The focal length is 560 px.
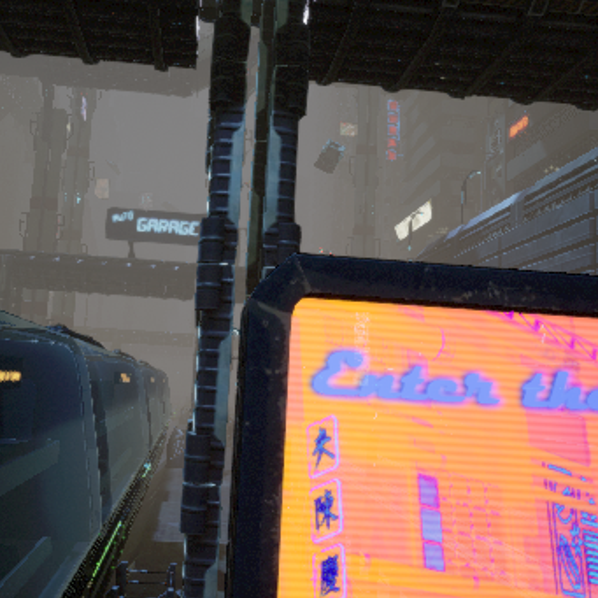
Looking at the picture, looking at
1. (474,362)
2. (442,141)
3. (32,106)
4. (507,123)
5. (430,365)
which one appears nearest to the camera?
(474,362)

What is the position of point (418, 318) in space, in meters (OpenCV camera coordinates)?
(7.11, 1.29, 35.77)

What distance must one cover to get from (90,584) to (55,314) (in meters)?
51.9

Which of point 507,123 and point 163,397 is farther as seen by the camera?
point 507,123

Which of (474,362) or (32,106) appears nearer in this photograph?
(474,362)

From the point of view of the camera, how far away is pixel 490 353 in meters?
27.4

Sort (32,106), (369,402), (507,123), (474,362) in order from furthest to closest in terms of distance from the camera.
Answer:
(32,106) → (507,123) → (369,402) → (474,362)

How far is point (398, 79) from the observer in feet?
35.8

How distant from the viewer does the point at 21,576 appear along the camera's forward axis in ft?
15.7

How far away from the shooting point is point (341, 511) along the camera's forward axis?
20722 mm

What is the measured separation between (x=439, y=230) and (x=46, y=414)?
205 feet

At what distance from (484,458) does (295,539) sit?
1530 cm

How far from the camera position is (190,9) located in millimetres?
8987

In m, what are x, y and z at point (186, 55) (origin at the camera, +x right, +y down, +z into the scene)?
(-2.08, -4.39, 10.15)

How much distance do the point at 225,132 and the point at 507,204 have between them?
74.5ft

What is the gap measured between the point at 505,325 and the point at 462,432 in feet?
19.3

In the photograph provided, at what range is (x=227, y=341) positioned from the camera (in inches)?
299

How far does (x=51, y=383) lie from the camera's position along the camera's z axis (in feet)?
23.6

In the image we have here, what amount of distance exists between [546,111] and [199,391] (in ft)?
136

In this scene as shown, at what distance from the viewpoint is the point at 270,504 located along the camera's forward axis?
194 centimetres

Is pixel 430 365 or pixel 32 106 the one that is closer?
pixel 430 365

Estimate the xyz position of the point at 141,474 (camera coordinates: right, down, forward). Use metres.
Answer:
(-4.42, 4.89, 14.95)

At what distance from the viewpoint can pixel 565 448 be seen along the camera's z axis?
70.1 feet
